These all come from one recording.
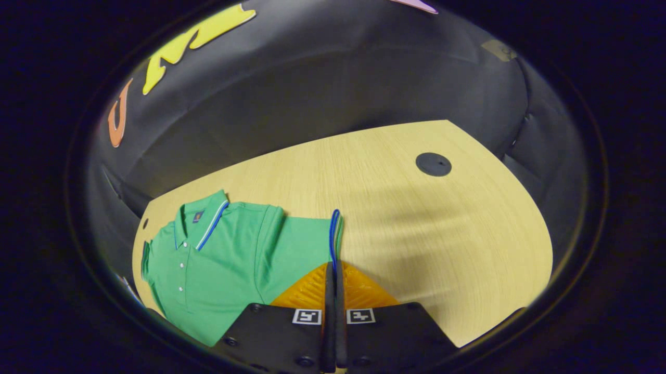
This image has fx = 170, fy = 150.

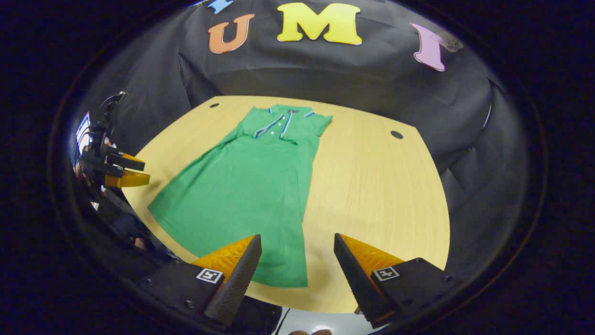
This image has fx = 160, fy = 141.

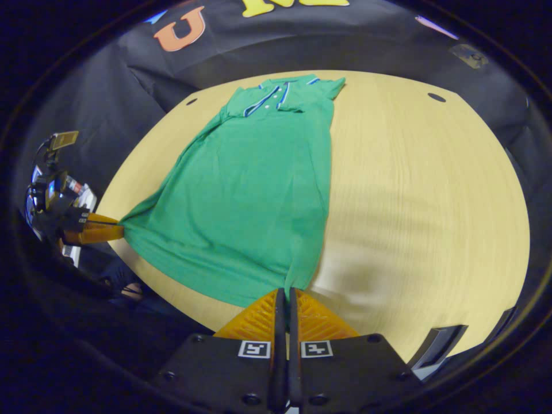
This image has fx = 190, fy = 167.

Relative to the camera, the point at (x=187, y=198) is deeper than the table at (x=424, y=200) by 0.099 m.
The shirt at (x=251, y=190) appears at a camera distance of 0.235 m.
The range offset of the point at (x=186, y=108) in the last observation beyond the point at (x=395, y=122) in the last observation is 0.311 m.
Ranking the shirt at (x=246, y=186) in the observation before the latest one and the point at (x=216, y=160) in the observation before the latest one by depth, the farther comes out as the point at (x=216, y=160) in the observation before the latest one.
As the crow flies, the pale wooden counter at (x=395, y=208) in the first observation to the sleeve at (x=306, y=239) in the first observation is 0.100 m.
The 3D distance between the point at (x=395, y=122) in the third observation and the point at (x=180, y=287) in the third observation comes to 0.430 m.
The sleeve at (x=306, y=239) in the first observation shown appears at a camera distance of 0.168 m.
